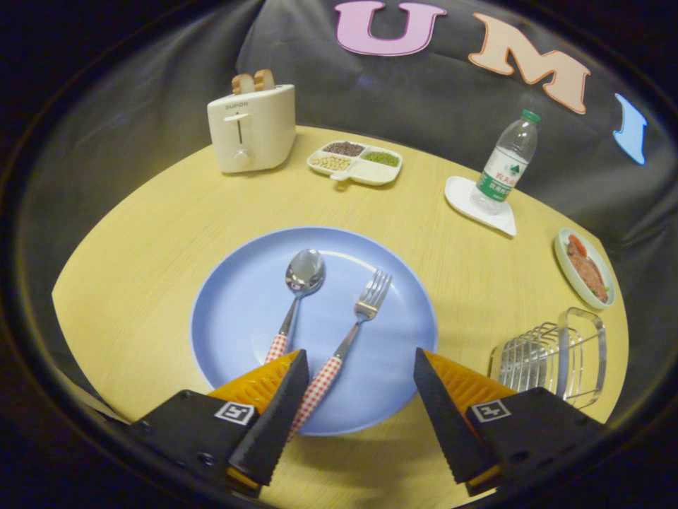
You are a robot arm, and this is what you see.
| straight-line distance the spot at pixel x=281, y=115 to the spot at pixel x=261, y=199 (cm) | 17.2 |
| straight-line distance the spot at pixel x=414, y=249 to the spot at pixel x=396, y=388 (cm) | 18.2 |
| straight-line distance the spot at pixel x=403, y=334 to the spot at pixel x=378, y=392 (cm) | 6.2 |
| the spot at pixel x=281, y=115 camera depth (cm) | 30.9 |
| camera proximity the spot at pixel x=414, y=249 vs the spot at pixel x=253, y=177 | spot at pixel x=414, y=249 |
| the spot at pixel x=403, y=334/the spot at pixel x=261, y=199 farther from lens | spot at pixel x=261, y=199 |
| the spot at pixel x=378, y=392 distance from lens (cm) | 14.7 |
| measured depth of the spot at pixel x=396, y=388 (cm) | 14.7 |
